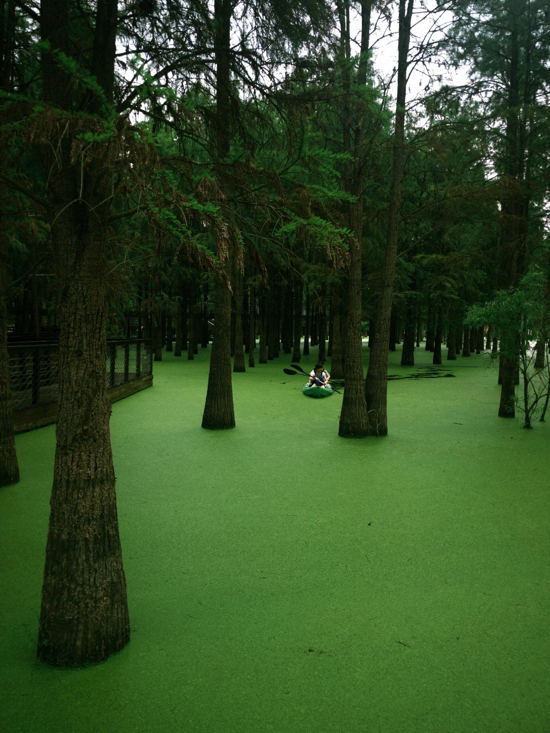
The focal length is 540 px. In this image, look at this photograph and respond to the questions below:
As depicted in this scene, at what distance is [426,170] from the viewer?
774 centimetres

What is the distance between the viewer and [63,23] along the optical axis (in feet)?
9.32

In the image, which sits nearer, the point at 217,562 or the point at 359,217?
the point at 217,562

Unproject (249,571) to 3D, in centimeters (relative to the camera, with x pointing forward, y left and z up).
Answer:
(381, 18, -144)

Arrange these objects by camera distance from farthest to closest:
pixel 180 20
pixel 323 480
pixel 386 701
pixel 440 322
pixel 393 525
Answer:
pixel 440 322, pixel 323 480, pixel 393 525, pixel 180 20, pixel 386 701

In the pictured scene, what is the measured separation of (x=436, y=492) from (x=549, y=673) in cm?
298

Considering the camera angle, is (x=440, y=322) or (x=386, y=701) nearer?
(x=386, y=701)

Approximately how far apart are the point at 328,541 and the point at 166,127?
323 centimetres

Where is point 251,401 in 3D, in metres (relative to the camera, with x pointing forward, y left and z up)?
(11.74, 0.50, -0.75)

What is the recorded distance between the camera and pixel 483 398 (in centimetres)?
1263

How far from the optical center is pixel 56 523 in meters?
2.75

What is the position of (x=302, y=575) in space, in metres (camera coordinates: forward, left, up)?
(3.75, -0.19, -1.45)

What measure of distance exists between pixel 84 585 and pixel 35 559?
1422 mm

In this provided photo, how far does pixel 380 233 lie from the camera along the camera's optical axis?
15.9 metres

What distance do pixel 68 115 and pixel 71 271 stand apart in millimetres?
813

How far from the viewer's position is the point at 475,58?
35.4 feet

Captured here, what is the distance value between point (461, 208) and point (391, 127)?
3427 millimetres

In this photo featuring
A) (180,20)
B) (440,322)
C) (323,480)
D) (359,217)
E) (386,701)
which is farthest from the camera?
(440,322)

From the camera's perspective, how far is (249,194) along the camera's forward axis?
3023 mm

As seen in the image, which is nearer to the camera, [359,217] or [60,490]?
[60,490]

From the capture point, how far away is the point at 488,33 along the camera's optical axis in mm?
10953

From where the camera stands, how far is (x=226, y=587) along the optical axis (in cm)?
358

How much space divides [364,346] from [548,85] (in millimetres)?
30122
